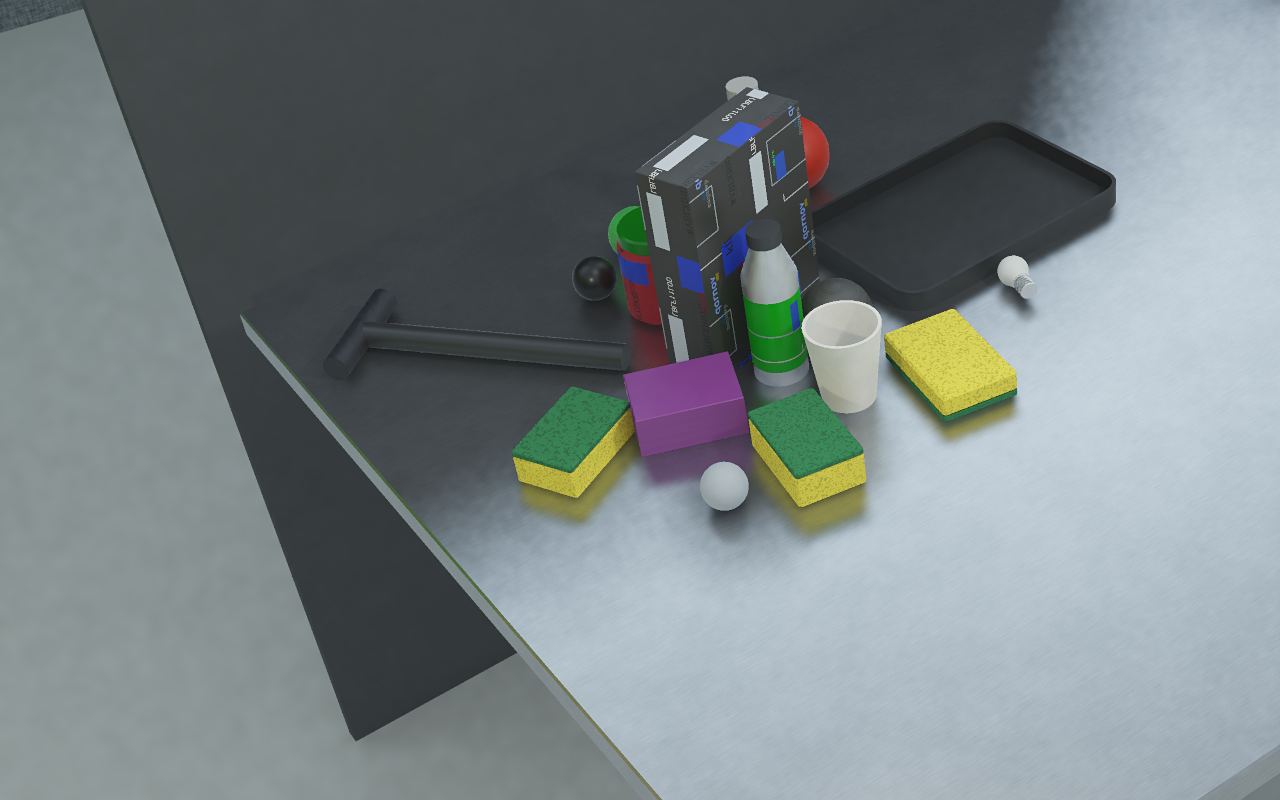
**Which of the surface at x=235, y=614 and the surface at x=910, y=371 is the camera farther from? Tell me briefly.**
Probably the surface at x=235, y=614.

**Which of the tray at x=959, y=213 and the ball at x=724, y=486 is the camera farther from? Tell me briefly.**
Probably the tray.

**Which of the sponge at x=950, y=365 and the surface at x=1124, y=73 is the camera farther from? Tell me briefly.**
Probably the surface at x=1124, y=73.

